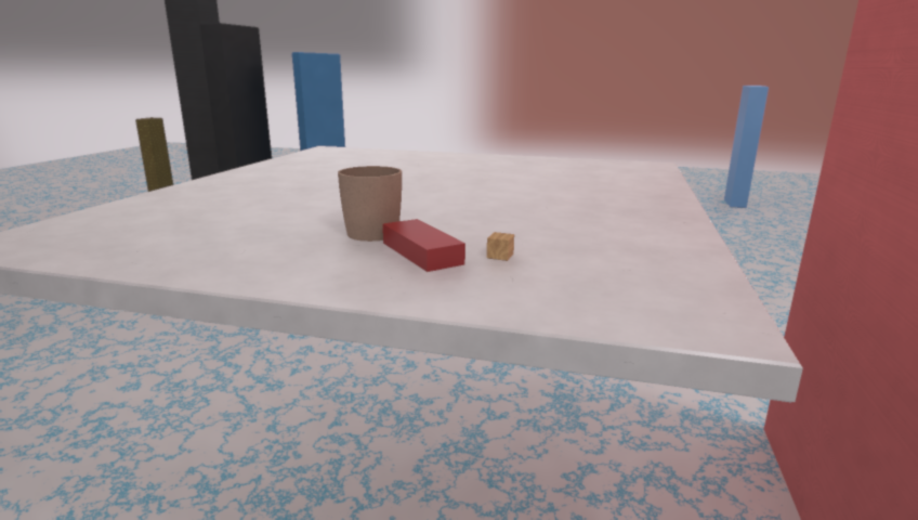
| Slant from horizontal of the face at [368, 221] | 83° |
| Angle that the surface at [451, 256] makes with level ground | 90° |
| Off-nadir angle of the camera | 71° |
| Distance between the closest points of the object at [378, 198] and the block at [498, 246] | 118 millimetres |
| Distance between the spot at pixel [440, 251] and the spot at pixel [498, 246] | 65 millimetres |
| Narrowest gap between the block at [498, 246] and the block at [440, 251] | 29 millimetres |
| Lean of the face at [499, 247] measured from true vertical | 0° |
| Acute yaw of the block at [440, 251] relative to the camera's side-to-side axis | 59° |
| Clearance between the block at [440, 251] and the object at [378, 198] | 8 millimetres |
